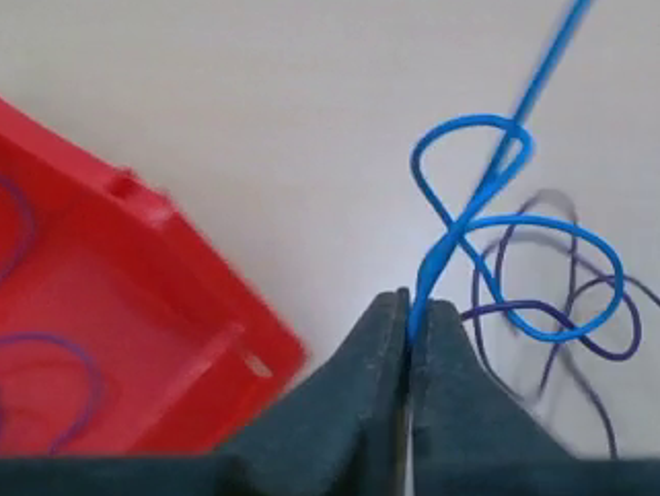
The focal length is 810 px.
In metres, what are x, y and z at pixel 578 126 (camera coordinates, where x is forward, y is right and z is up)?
(0.317, 0.102, 0.050)

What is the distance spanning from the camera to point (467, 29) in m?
0.350

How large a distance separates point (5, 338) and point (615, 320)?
0.718 feet

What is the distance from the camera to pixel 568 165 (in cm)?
31.0

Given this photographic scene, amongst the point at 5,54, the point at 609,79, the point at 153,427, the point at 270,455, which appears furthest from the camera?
the point at 5,54

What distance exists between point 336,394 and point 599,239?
0.217m

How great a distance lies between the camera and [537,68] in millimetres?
334

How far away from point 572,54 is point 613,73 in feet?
0.065

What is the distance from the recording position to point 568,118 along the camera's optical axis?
0.320 m

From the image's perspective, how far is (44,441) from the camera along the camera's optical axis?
288mm

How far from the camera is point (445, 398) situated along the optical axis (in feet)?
0.312

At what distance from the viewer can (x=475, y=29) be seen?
0.350 m

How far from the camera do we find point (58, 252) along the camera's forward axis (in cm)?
32.3

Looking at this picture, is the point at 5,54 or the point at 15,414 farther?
the point at 5,54

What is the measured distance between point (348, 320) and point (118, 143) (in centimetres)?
13.0

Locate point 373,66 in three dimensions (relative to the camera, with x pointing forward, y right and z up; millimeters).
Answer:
(349, 19, 79)

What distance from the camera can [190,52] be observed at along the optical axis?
368 mm

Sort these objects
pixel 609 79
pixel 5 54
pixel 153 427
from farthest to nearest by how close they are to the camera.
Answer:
pixel 5 54, pixel 609 79, pixel 153 427

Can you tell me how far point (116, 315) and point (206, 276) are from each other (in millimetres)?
78

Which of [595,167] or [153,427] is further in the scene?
[595,167]

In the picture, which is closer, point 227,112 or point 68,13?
point 227,112

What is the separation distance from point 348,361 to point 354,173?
0.218 meters

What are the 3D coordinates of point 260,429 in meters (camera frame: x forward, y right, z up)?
(0.090, -0.007, -0.020)
